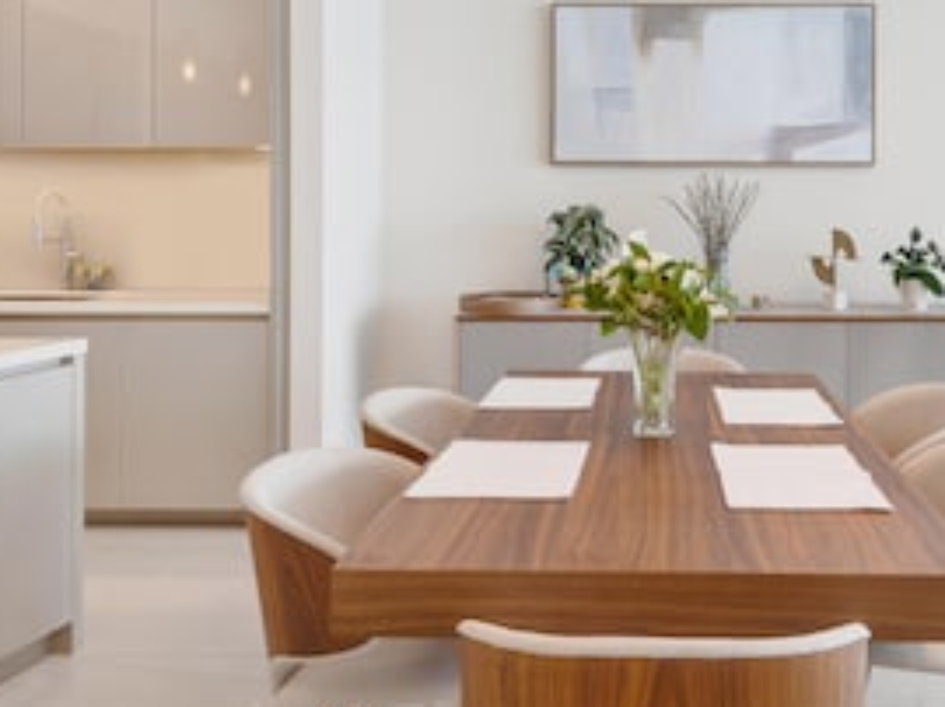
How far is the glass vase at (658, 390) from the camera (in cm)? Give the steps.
Endpoints: (655, 334), (655, 438)
Physical size ≈ 21.8 cm
Size in the image = 438 - 334 = 104 px
Focal length ≈ 1180 px
Depth = focal length × physical size / size in the image = 1180 × 21.8 / 104 = 247.3 cm
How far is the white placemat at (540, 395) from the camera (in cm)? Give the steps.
Endpoints: (485, 394), (597, 393)
Physical size ≈ 29.3 cm
Size in the image = √((597 - 485)² + (394 - 393)²) = 112 px
Depth = focal length × physical size / size in the image = 1180 × 29.3 / 112 = 308.7 cm
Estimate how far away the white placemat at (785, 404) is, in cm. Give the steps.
Endpoints: (717, 407), (834, 409)
Physical size ≈ 28.5 cm
Size in the image = √((834 - 717)² + (409 - 407)²) = 117 px
Depth = focal length × physical size / size in the image = 1180 × 28.5 / 117 = 287.4 cm
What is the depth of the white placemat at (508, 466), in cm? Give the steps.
Endpoints: (423, 470), (583, 472)
Physical size ≈ 29.6 cm
Size in the image = √((583 - 423)² + (472 - 470)²) = 160 px
Depth = focal length × physical size / size in the image = 1180 × 29.6 / 160 = 218.3 cm
